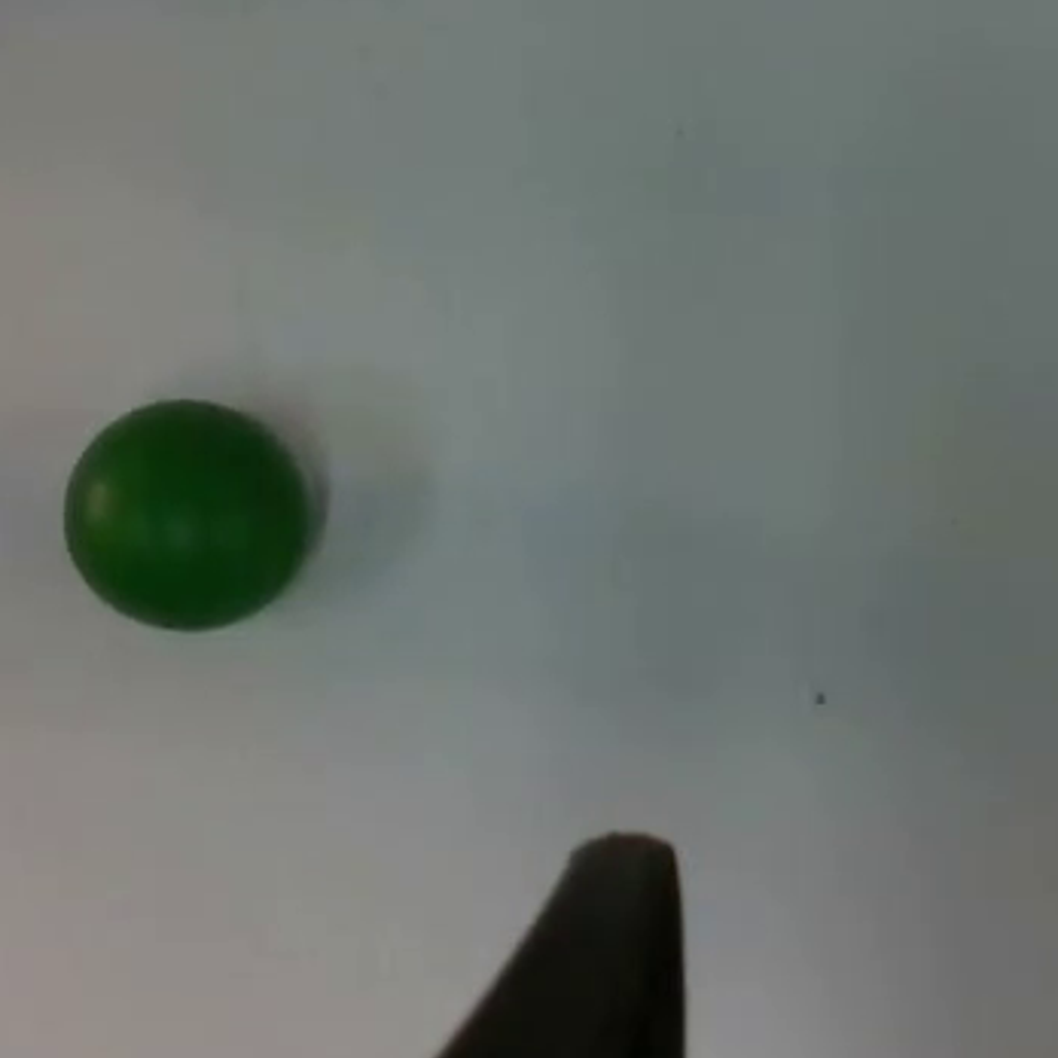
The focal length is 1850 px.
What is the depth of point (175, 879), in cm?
36.3
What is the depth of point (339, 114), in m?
0.403
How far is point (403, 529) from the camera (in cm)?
38.0
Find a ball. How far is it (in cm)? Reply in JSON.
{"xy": [181, 516], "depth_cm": 34.5}
